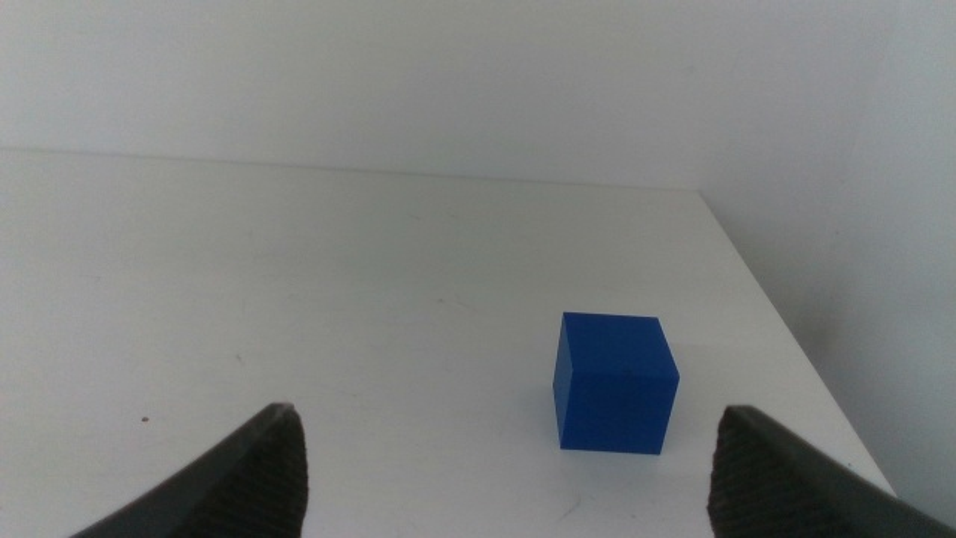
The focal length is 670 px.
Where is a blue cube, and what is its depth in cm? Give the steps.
Position in the image: (616, 371)
Edge pixels: (612, 450), (620, 316)
Apparent size = sqrt((620 - 612)^2 + (450 - 316)^2) = 134 px
Real size ≈ 6.9 cm
Distance from the camera = focal length * real size / apparent size = 670 * 6.9 / 134 = 34.5 cm
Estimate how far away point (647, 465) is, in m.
0.339
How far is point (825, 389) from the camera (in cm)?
40.0
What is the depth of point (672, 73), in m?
0.608
